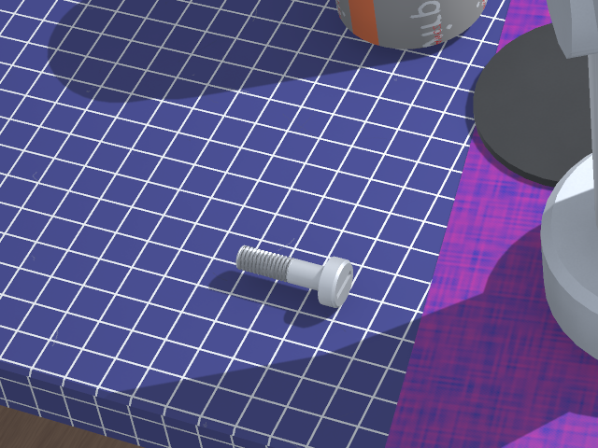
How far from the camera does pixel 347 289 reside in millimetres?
948

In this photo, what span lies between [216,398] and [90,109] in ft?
0.55

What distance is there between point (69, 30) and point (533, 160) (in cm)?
21.9

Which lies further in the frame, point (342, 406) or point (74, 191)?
point (74, 191)

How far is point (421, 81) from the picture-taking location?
3.360ft

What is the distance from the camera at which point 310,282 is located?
3.097 feet

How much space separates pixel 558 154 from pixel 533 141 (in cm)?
1.2

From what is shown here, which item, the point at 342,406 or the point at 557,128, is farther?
the point at 557,128

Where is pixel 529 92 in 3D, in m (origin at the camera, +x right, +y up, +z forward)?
(0.093, 0.053, 1.006)

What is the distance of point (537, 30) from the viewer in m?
1.03

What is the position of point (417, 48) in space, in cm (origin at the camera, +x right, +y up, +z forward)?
(4.9, 7.3, 102.9)

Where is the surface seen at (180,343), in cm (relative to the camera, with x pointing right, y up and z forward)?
(-4.5, -4.5, 94.7)

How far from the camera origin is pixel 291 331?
0.94 meters

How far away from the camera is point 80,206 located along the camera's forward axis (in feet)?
3.28

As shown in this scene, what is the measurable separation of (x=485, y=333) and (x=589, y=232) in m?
0.06

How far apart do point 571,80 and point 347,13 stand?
3.89 inches

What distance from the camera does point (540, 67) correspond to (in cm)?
101.5

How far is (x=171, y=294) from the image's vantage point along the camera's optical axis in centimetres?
96.3

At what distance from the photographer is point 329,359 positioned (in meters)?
0.93

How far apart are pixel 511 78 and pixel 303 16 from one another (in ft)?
0.33
